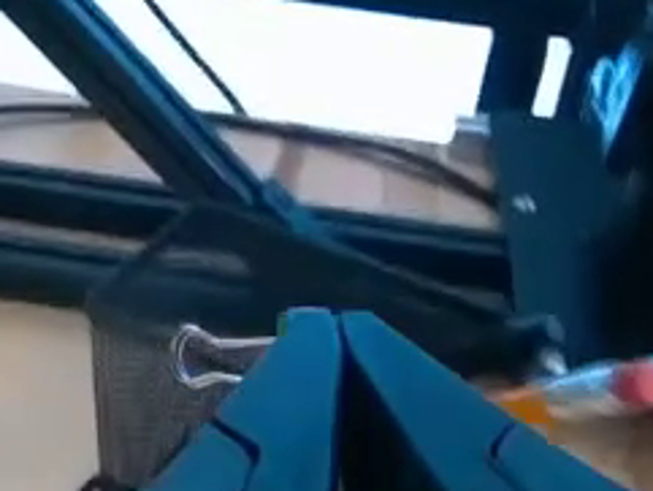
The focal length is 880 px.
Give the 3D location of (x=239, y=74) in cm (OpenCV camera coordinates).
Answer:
(-5.7, -11.1, 56.2)

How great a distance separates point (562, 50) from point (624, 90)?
32.6 centimetres

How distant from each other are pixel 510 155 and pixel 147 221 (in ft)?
0.607

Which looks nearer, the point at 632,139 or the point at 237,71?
the point at 632,139

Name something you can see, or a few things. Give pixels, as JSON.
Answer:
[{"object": "silver-armed binder clip", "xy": [209, 354]}]

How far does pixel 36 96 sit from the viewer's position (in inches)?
19.00

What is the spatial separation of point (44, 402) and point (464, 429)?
26.4 cm

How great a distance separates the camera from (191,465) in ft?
0.222

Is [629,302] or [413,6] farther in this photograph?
[413,6]

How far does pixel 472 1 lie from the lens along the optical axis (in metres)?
0.595

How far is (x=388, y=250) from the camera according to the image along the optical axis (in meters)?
0.381

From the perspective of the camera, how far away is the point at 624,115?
0.309 metres

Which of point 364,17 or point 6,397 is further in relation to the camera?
point 364,17

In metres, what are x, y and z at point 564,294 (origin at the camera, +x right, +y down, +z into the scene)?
(0.094, 0.019, 0.357)

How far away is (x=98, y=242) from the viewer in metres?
0.371

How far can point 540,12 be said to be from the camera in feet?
1.937

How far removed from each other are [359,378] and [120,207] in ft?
1.018

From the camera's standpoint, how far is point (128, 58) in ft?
0.963
